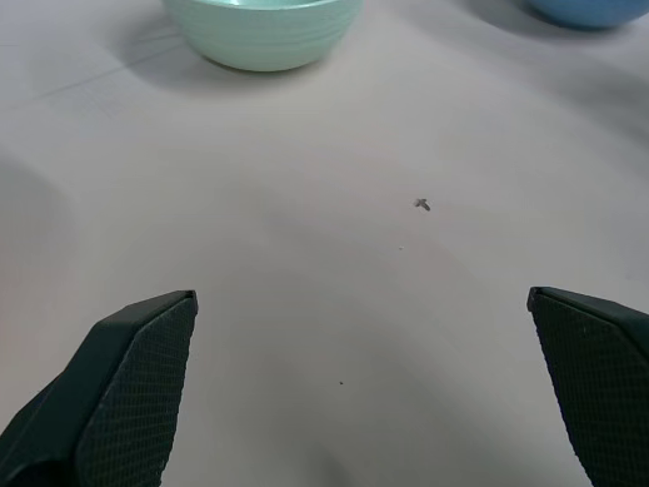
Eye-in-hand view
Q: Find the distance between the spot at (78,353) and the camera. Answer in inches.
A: 3in.
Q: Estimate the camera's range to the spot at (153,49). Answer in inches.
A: 13in.
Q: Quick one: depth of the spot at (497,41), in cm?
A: 36cm.
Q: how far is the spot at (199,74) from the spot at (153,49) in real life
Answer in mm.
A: 48mm.
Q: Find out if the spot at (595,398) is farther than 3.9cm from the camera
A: Yes.
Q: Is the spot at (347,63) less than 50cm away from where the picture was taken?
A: Yes.
